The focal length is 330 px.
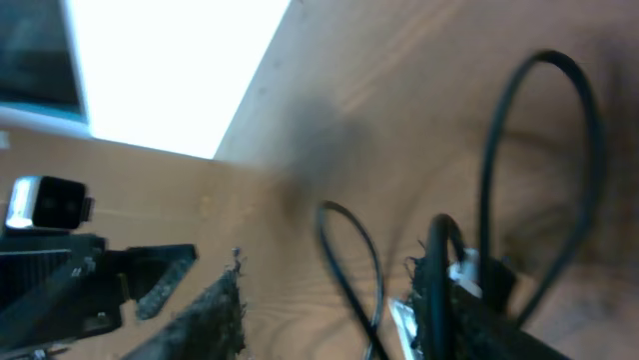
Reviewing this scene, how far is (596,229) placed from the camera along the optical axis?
0.414 feet

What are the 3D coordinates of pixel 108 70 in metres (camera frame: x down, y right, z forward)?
(-0.245, -0.473, 0.729)

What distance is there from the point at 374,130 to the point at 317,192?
0.340 ft

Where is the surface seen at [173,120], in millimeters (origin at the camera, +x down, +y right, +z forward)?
(-162, -400, 902)

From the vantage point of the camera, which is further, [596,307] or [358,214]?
[358,214]

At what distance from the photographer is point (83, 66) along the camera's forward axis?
71.8cm

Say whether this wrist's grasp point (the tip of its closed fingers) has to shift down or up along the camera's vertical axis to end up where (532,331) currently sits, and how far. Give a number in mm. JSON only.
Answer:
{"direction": "down", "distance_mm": 32}

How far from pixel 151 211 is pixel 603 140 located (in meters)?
1.035

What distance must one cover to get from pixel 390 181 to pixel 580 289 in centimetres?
13.0

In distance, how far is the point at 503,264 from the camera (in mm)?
154

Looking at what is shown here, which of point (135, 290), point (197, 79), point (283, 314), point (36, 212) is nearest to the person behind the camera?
point (36, 212)

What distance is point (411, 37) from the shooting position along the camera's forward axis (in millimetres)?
246

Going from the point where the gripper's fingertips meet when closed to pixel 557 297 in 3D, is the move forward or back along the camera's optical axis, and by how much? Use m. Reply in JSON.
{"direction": "forward", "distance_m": 0.039}

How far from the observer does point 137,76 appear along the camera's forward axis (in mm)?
749

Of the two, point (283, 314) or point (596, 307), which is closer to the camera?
point (596, 307)

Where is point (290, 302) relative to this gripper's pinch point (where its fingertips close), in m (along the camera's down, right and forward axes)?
(0.102, -0.029, 0.263)

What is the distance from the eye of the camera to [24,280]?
0.623 ft

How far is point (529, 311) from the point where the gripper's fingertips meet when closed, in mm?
105

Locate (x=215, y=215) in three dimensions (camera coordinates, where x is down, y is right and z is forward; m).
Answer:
(0.093, -0.256, 0.818)

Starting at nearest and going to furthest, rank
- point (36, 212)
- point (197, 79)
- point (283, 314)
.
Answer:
point (36, 212) → point (283, 314) → point (197, 79)

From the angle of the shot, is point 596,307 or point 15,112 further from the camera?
point 15,112

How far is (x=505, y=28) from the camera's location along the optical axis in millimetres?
176

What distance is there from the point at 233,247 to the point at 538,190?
0.549 meters

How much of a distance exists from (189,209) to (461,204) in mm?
963

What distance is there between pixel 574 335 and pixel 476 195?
0.241 feet

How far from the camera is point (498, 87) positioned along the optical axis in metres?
0.174

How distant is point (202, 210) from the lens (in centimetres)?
101.2
